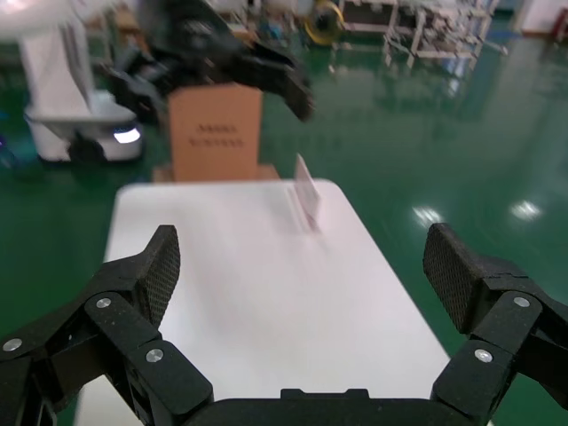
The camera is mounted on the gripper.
Quick one: depth of the thin pale upright card at [308, 193]? I need it in m. Leave out the unit.
0.90
What's the distance to the brown carton at [216, 134] from the camera position? I need it in m. Leave out the unit.
1.65
Which is the more distant of the surface at [143, 175] and the surface at [242, 121]?
surface at [143, 175]
